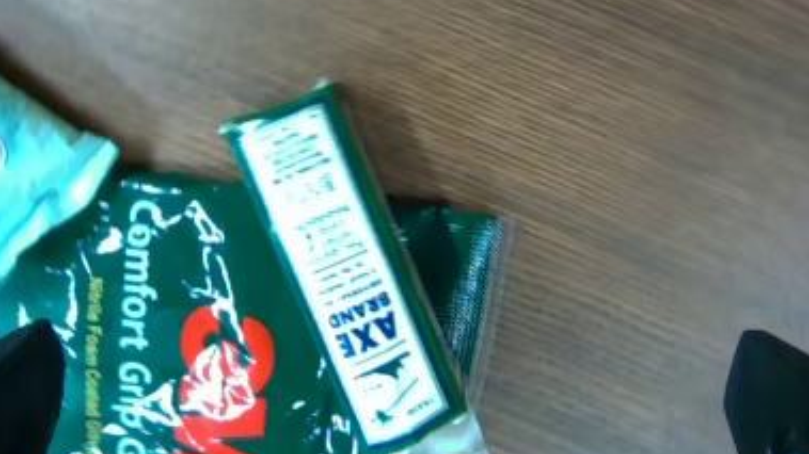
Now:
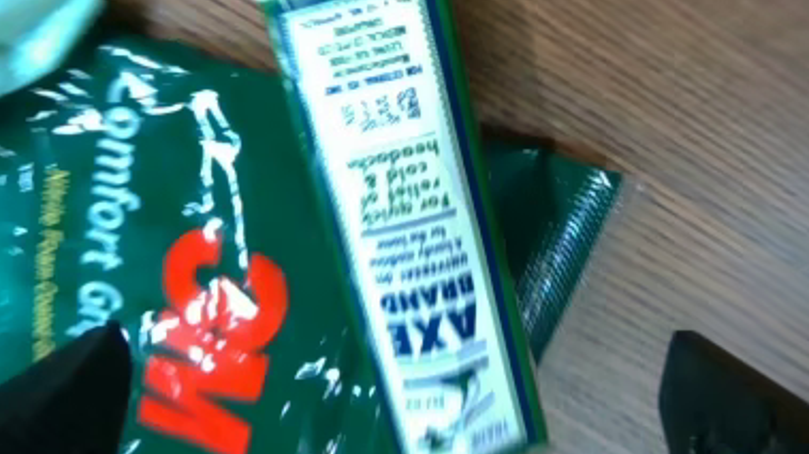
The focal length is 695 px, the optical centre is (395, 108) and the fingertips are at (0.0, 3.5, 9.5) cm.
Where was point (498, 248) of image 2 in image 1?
[412, 276]
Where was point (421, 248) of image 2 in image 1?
[349, 278]
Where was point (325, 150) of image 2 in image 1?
[277, 222]
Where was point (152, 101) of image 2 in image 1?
[160, 216]
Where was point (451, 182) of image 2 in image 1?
[362, 230]
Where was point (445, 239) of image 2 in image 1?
[364, 269]
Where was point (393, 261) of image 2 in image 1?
[331, 289]
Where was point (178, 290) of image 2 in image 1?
[192, 358]
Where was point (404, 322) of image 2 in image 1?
[346, 332]
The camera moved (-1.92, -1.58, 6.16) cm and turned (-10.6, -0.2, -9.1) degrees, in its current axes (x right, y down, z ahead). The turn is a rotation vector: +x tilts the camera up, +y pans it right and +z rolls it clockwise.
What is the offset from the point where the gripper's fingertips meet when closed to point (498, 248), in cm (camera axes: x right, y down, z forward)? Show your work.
Same point in image 1: (412, 276)
Lens distortion: small
With the camera's turn undone = (412, 276) rotated by (10.6, 0.2, 9.1) degrees = (398, 146)
Parallax in y = 146 - 248 = -102 px
Pixels from centre = 146 - 108 = 38 px
Depth = (focal length * move down - pixels from centre * move ahead) / parallax = (695 * (-1.58) - 38 * 6.16) / (-102) = (-1098.1 - 234.08) / (-102) = -1332.18 / (-102) = 13.1 cm
Right of the camera = (x - centre x) * depth / focal length = (498 - 395) * 13.1 / 695 = 1.9 cm
Down from the camera = (y - centre y) * depth / focal length = (248 - 108) * 13.1 / 695 = 2.6 cm
From the fingertips = (right, down, depth) - fingertips = (1.9, 2.6, 13.1) - (0.0, 3.5, 9.5) = (1.9, -0.9, 3.6) cm
Between the fingers? no
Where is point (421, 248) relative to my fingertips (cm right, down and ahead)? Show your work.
Same point in image 1: (349, 278)
Lens distortion: small
With the camera's turn undone = (349, 278) rotated by (10.6, 0.2, 9.1) degrees = (337, 138)
Parallax in y = 138 - 248 = -110 px
Pixels from centre = 138 - 108 = 30 px
Depth = (focal length * move down - pixels from centre * move ahead) / parallax = (695 * (-1.58) - 30 * 6.16) / (-110) = (-1098.1 - 184.8) / (-110) = -1282.9 / (-110) = 11.7 cm
Right of the camera = (x - centre x) * depth / focal length = (421 - 395) * 11.7 / 695 = 0.4 cm
Down from the camera = (y - centre y) * depth / focal length = (248 - 108) * 11.7 / 695 = 2.4 cm
From the fingertips = (right, down, depth) - fingertips = (0.4, 2.4, 11.7) - (0.0, 3.5, 9.5) = (0.4, -1.1, 2.2) cm
Between the fingers? no
